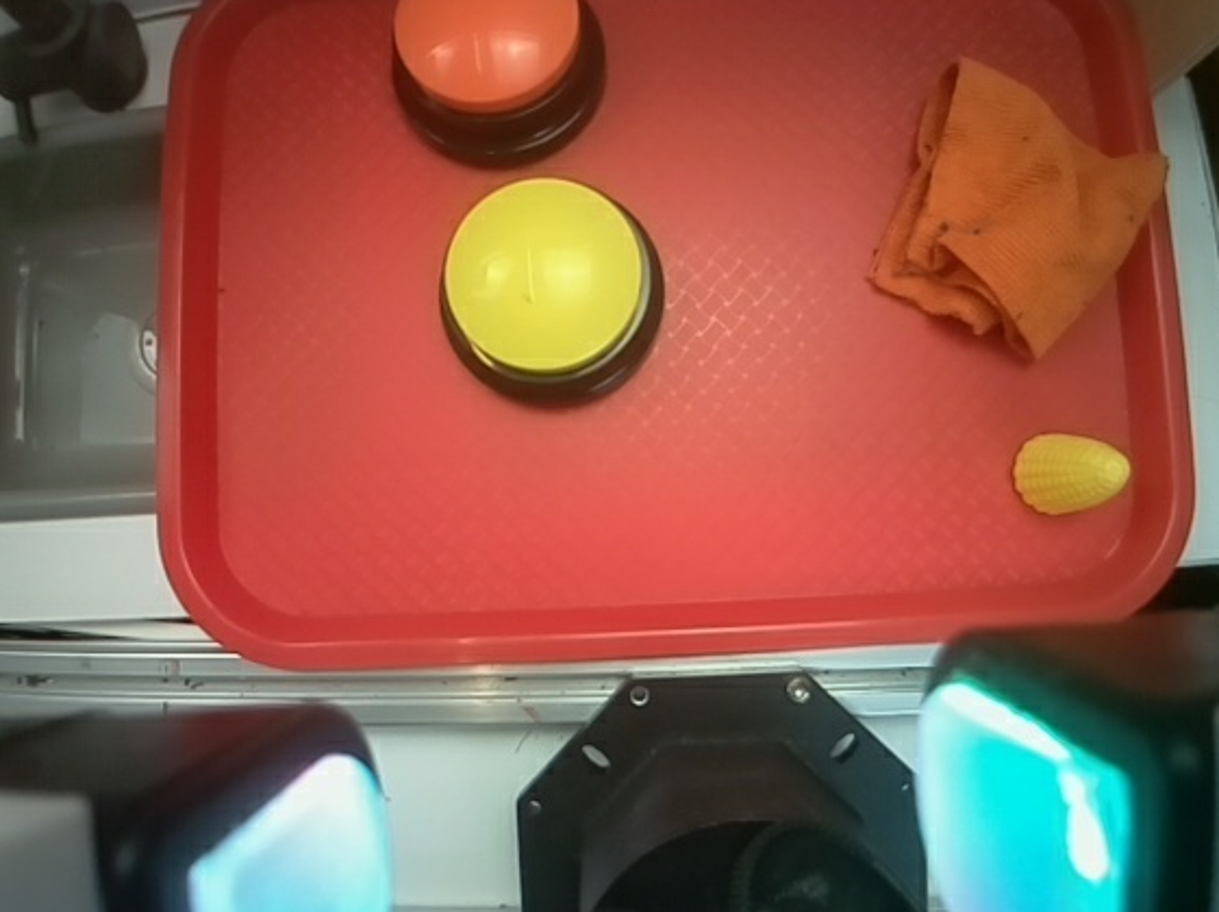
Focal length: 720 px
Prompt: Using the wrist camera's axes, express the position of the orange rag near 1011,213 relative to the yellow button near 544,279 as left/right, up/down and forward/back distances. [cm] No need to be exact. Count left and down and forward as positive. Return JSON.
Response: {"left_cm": -17, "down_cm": -3, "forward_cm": 1}

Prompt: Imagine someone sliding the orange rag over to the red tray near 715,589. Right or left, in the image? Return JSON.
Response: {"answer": "left"}

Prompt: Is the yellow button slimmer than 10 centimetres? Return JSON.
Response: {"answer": true}

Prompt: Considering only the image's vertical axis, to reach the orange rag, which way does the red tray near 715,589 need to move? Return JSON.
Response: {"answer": "up"}

